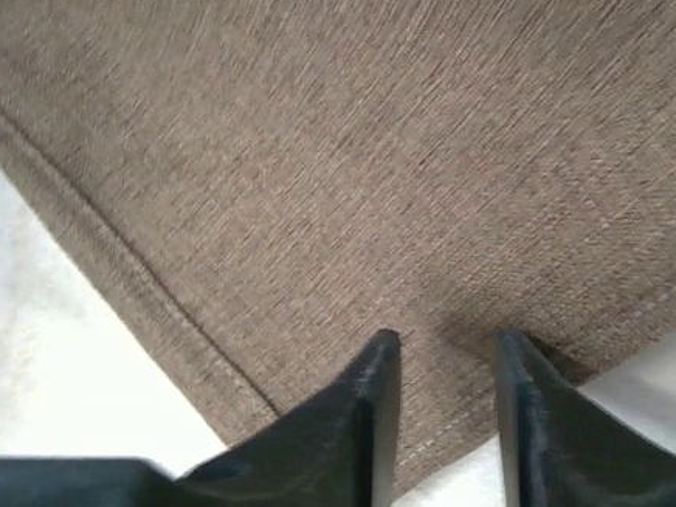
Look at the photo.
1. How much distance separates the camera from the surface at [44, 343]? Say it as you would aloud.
twenty-seven centimetres
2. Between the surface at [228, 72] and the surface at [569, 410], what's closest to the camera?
the surface at [569, 410]
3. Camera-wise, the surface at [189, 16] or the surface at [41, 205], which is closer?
the surface at [189, 16]
